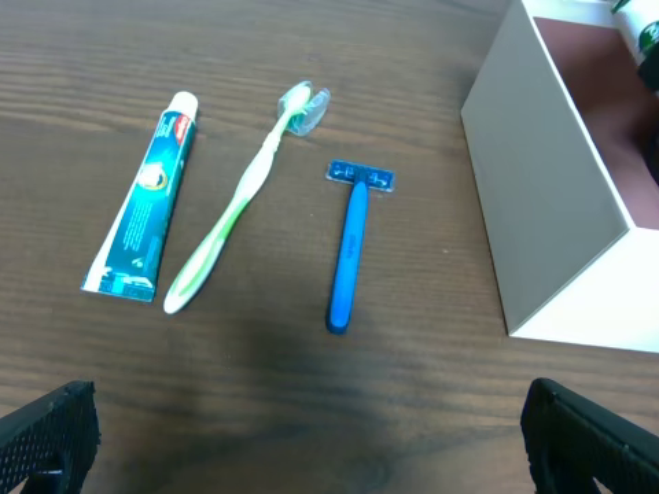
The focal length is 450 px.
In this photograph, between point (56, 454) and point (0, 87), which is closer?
point (56, 454)

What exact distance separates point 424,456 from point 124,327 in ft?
0.494

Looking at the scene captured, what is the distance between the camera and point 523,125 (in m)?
0.244

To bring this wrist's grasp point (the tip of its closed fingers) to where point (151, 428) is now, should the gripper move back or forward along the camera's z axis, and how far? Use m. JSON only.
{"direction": "forward", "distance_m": 0.090}

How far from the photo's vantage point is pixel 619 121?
1.133 feet

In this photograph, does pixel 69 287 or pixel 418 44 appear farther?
pixel 418 44

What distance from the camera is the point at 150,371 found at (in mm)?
199

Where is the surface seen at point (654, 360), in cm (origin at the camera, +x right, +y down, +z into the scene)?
(17.2, 6.0, 24.5)

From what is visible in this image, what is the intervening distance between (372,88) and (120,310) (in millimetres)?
250

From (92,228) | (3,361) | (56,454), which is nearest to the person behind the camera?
(56,454)

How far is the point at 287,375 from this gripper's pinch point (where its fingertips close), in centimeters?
11.7

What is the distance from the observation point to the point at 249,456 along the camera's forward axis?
0.608 feet

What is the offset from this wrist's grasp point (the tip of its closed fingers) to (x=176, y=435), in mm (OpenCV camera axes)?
(-58, 46, 90)

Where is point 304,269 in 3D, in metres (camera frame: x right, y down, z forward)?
(-0.014, 0.012, 0.244)

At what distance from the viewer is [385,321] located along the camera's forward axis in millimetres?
233

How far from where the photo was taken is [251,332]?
0.714 ft

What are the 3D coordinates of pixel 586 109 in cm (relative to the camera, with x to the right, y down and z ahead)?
(18.9, -10.2, 33.9)

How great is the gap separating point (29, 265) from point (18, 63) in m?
0.184

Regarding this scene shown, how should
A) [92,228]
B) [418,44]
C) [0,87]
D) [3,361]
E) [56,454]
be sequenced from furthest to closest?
[418,44] > [0,87] > [92,228] > [3,361] > [56,454]

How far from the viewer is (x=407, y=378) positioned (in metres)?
0.217

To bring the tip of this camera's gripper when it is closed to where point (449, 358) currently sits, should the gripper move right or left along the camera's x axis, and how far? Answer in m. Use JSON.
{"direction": "right", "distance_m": 0.067}

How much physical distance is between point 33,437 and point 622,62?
1.229 feet

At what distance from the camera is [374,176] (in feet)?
0.927

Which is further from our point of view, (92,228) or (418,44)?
(418,44)

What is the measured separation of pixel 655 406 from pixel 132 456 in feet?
0.812

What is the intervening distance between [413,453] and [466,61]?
333 millimetres

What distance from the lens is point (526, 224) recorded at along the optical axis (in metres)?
0.233
